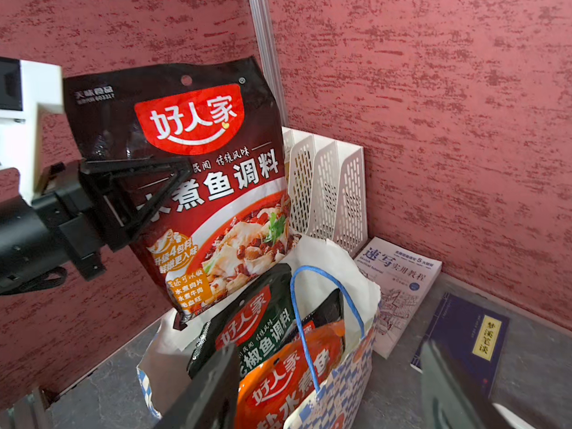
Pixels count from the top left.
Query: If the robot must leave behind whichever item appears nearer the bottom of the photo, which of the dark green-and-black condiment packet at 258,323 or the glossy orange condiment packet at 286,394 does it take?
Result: the dark green-and-black condiment packet
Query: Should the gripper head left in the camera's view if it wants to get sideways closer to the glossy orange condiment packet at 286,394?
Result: yes
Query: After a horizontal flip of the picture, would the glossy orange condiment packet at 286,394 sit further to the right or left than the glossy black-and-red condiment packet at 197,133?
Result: left
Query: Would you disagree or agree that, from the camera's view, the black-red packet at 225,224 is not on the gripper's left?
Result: disagree
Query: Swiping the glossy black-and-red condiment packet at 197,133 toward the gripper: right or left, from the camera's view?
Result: right
